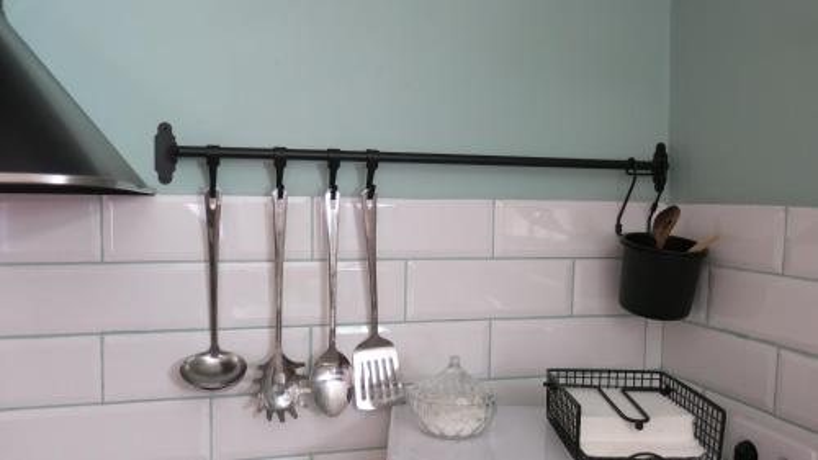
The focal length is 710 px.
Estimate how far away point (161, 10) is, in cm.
103.9
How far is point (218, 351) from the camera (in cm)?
106.0
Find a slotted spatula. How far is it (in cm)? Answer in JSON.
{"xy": [375, 346], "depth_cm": 110.4}
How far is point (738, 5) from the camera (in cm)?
107.8
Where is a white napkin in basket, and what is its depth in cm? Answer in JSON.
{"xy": [625, 434], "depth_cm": 95.4}
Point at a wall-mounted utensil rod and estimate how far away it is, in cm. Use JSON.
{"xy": [396, 157], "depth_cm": 109.2}
